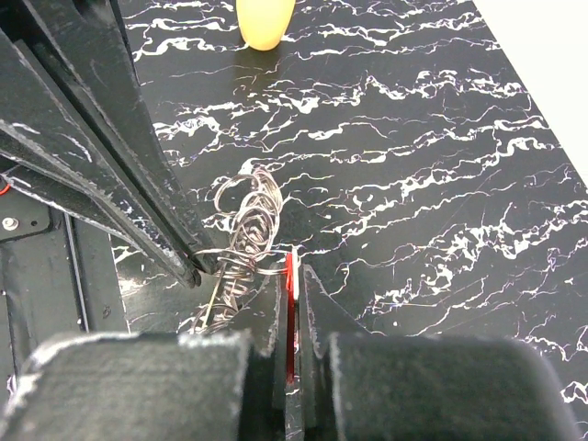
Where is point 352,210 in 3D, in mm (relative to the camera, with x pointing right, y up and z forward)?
(72, 18, 477)

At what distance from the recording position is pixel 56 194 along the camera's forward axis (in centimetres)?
12.8

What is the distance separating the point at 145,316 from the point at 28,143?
1.104 ft

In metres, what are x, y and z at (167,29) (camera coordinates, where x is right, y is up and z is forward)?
(-0.189, 0.283, 0.518)

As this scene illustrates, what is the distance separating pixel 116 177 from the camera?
96mm

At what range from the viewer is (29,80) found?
3.23 inches

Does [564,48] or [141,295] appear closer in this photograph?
[141,295]

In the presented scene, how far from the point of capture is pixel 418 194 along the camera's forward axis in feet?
1.665

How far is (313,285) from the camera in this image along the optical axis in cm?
11.3

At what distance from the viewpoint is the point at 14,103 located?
82 millimetres

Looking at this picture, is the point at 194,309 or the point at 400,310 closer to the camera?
the point at 194,309

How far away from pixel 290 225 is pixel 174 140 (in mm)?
186

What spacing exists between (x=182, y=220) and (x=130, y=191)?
1.8cm

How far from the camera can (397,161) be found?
0.519 m

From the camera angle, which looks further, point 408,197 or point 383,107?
point 383,107

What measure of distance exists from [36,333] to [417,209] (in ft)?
1.539

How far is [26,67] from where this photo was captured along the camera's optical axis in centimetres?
8.1

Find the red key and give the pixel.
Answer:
(289, 277)
